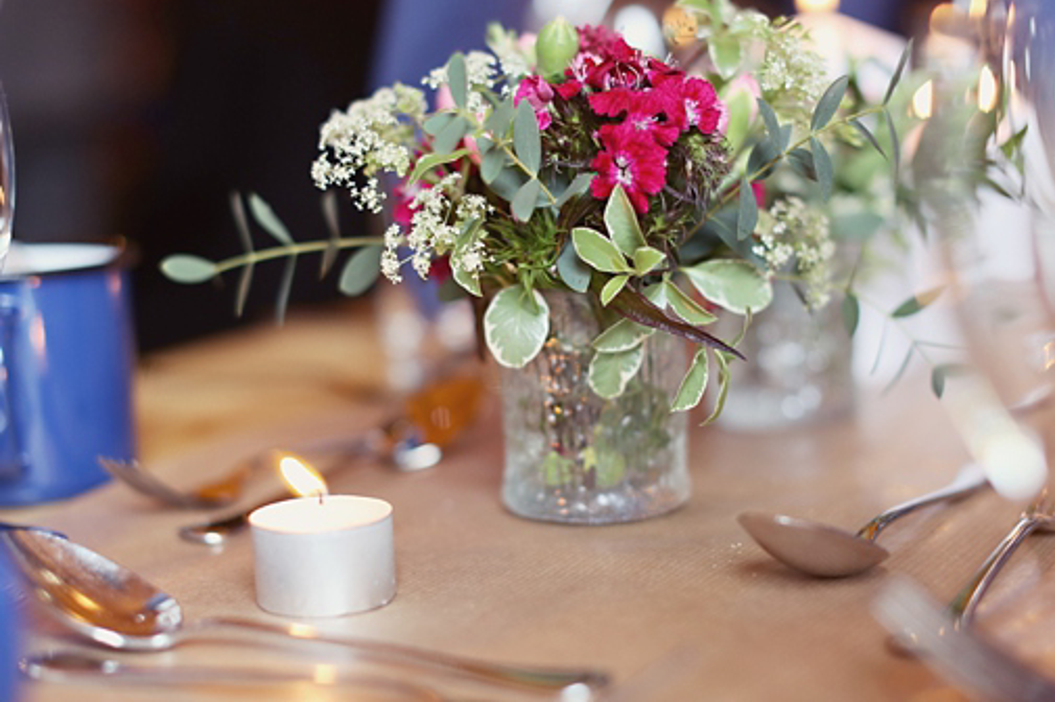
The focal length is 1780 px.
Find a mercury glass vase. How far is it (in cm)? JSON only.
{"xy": [592, 427], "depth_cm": 56.5}
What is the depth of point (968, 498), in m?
0.582
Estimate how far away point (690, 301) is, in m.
0.534
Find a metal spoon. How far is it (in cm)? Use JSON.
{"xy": [840, 542], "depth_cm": 50.2}
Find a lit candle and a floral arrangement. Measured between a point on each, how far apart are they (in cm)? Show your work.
Lit candle: pixel (322, 550), depth ~ 49.4 cm
Floral arrangement: pixel (602, 184), depth ~ 51.9 cm
Difference across the image ~ 12.9 cm
Depth difference = 51.9 - 49.4 = 2.5 cm
Total distance = sqrt(difference across the image**2 + depth difference**2) = sqrt(12.9**2 + 2.5**2) = 13.1 cm
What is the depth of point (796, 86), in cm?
55.6
